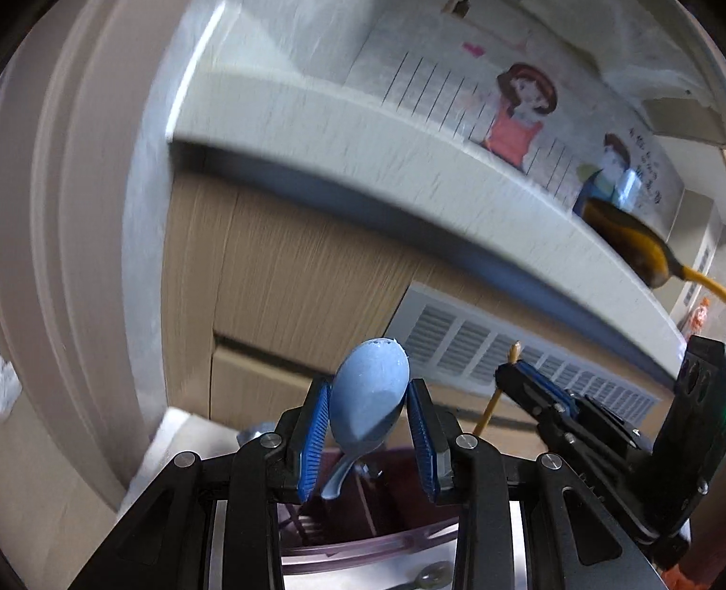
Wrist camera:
Question: Looking at this photo, what's the depth of the spot at <160, 178>? Round it.
Answer: About 15 centimetres

Question: What's the camera's distance to the spot at <477, 168>? Round it.
Answer: About 15 centimetres

Question: Find the depth of the blue spoon @ <368, 394>. Round it.
Answer: About 11 centimetres

Question: Estimate the real-world distance between the spot at <432, 324> and the blue spoon @ <368, 394>. Round it.
Answer: About 13 centimetres

Question: Which is farther from the spot the photo was taken from, the spot at <242, 251> or the spot at <398, 162>?
Answer: The spot at <242, 251>

